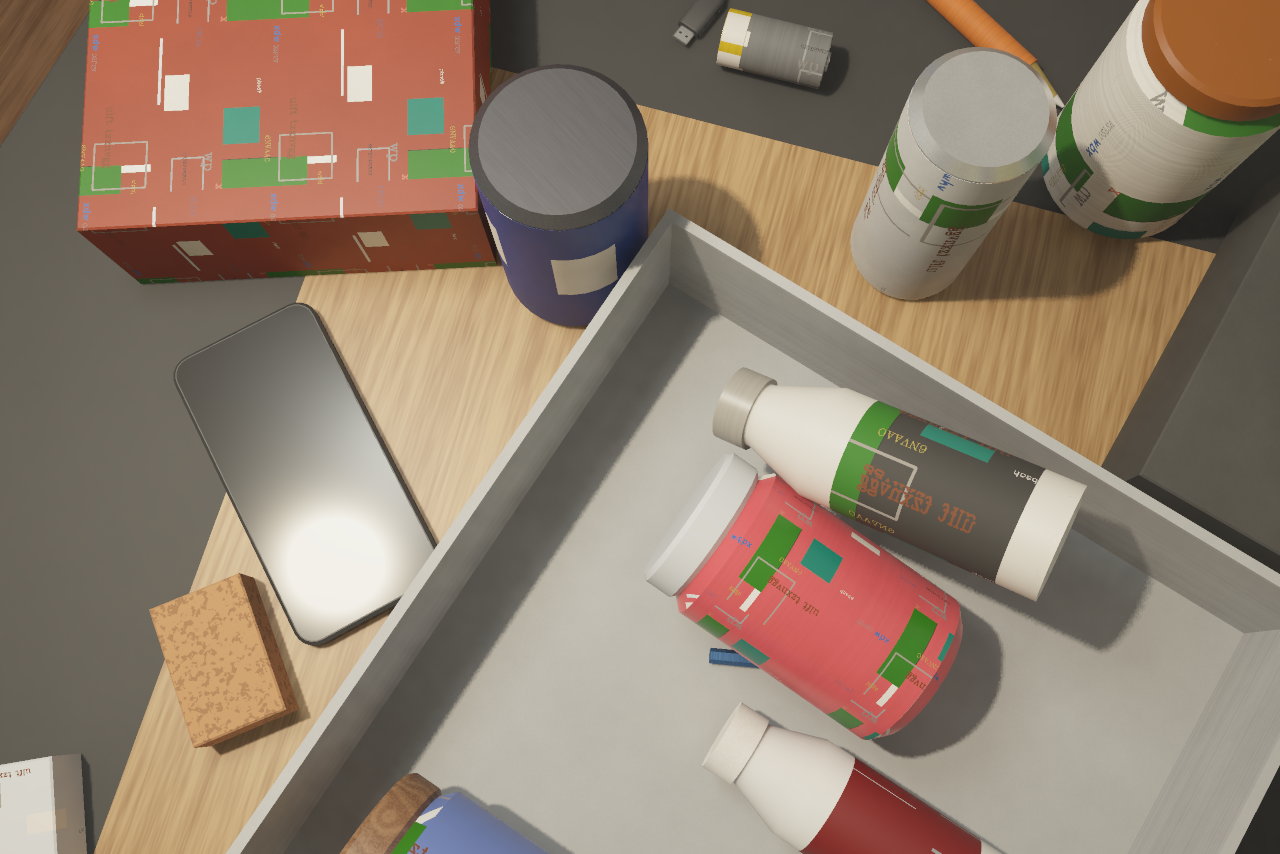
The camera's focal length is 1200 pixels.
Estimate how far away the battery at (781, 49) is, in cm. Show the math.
True size ≈ 5.1 cm
Edges: (721, 35), (828, 61)
Apparent size = √((828 - 721)² + (61 - 35)²) = 110 px
Distance from the camera = focal length · true size / apparent size = 1200 · 5.1 / 110 = 55.6 cm
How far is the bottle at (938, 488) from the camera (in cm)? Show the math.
True size ≈ 13.5 cm
Edges: (722, 393), (1063, 544)
Apparent size = √((1063 - 722)² + (544 - 393)²) = 373 px
Distance from the camera = focal length · true size / apparent size = 1200 · 13.5 / 373 = 43.4 cm
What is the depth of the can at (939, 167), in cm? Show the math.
True size ≈ 5.1 cm
Edges: (893, 133), (1002, 213)
Apparent size = √((1002 - 893)² + (213 - 133)²) = 135 px
Distance from the camera = focal length · true size / apparent size = 1200 · 5.1 / 135 = 45.3 cm
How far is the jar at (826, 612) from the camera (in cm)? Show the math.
True size ≈ 11.5 cm
Edges: (681, 511), (937, 689)
Apparent size = √((937 - 681)² + (689 - 511)²) = 312 px
Distance from the camera = focal length · true size / apparent size = 1200 · 11.5 / 312 = 44.2 cm
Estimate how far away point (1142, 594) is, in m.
0.516
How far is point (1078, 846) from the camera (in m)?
0.493
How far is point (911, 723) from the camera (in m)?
0.505
